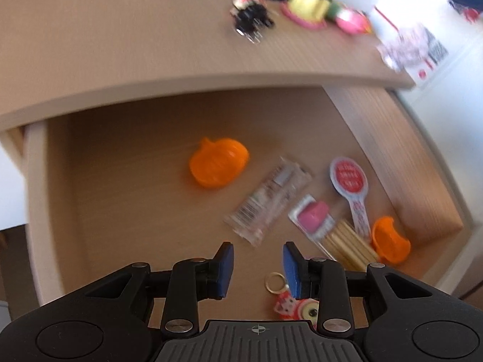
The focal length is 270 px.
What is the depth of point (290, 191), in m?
0.320
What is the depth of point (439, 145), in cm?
33.0
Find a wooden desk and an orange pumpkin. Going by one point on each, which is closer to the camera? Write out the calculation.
Wooden desk: pixel (114, 40), depth ≈ 15.3 cm
Orange pumpkin: pixel (218, 166), depth ≈ 28.6 cm
Comparison: 15.3 < 28.6
Closer to the camera: wooden desk
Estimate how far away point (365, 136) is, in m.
0.393
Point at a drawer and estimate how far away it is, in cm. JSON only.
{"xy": [42, 198], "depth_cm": 13.3}
